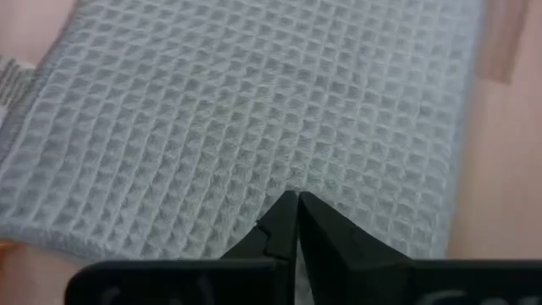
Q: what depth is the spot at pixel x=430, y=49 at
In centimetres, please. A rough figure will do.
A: It's about 12cm away.
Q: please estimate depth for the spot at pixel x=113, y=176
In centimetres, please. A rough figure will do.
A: 11cm, roughly.
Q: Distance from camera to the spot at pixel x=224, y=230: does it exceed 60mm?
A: Yes.
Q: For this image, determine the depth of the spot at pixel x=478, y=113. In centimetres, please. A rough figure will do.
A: I'd say 12cm.
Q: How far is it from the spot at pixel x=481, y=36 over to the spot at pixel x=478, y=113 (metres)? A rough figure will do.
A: Around 0.04m.
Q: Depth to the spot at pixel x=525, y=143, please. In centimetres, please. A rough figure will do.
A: Close to 12cm.
